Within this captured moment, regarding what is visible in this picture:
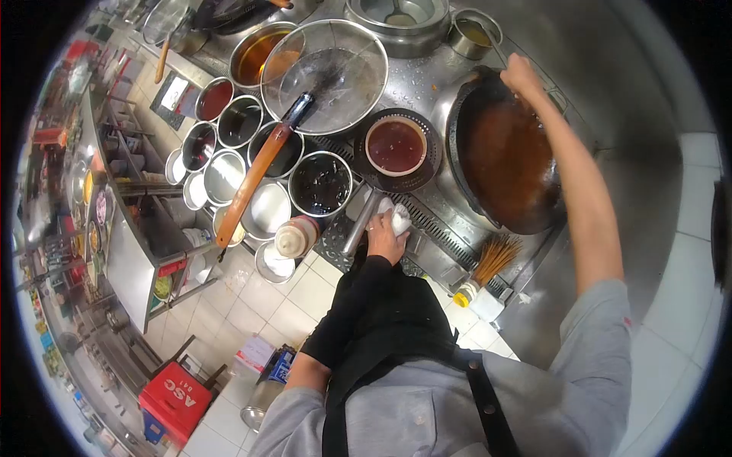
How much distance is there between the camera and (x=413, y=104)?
660mm

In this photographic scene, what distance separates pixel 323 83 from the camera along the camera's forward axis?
0.467 meters

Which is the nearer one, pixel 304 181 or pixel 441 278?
pixel 304 181

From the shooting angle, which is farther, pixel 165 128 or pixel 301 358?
pixel 165 128

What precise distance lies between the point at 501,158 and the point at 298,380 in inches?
28.73

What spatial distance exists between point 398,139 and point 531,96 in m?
0.329

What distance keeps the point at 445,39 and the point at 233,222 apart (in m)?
0.906

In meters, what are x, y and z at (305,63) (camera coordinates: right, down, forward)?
(-0.164, -0.422, 0.446)

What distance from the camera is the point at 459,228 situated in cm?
73.4

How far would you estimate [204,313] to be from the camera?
168.1cm

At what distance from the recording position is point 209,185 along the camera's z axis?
54.8 centimetres

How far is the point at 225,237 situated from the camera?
511 mm

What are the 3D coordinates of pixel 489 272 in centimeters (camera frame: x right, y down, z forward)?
(36.6, 11.9, 65.9)

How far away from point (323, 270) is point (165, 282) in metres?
1.072

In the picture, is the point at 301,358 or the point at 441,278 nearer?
the point at 301,358

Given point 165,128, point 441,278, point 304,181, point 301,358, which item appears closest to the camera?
point 301,358

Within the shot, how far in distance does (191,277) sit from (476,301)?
1722 mm

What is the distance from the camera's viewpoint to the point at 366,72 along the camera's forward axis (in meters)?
0.450

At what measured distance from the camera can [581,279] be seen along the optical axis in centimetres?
19.9

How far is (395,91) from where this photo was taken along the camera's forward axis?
0.653 meters

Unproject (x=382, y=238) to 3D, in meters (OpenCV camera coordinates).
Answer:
(0.026, 0.010, 0.570)

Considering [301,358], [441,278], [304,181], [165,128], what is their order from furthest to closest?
1. [165,128]
2. [441,278]
3. [304,181]
4. [301,358]

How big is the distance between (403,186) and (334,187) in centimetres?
19.9
